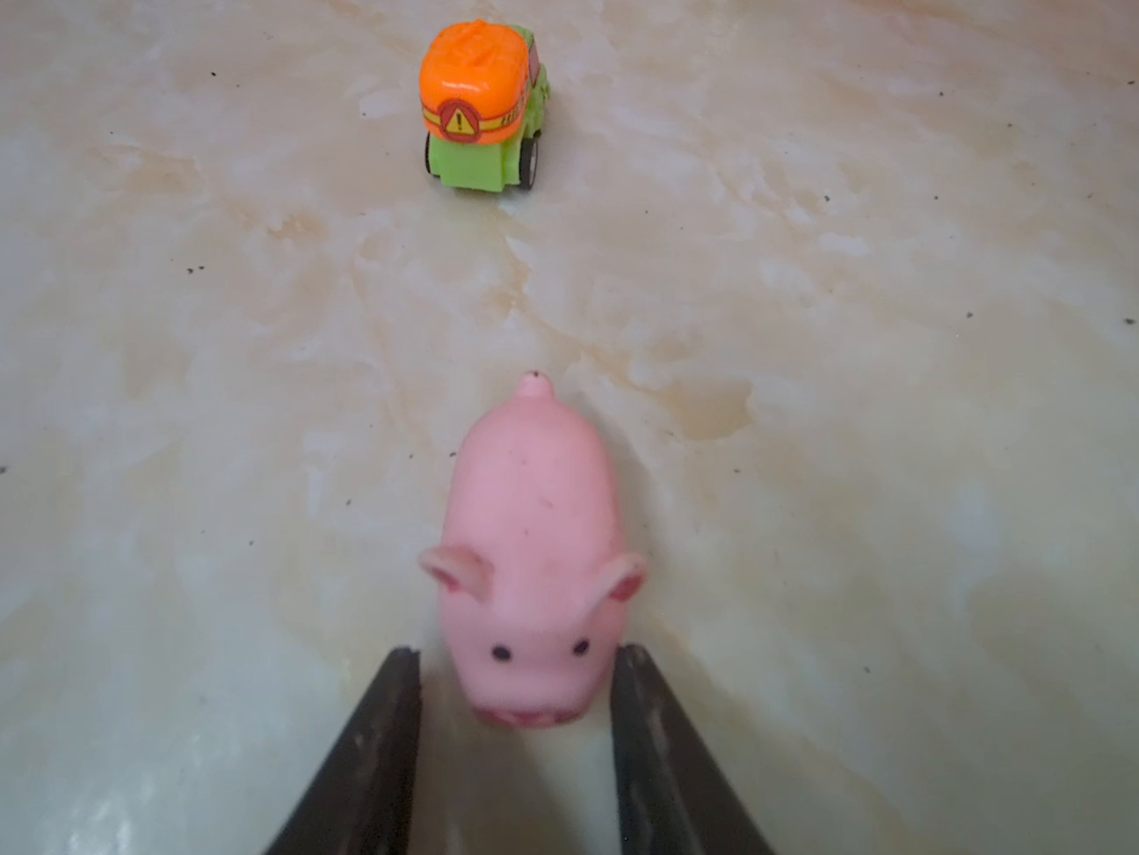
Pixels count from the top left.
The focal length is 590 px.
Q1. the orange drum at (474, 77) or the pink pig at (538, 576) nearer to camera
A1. the pink pig

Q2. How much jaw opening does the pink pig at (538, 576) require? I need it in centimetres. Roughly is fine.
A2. about 3 centimeters

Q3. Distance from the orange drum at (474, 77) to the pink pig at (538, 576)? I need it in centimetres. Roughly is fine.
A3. about 10 centimeters

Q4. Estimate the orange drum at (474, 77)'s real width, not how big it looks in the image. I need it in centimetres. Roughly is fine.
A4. about 3 centimeters

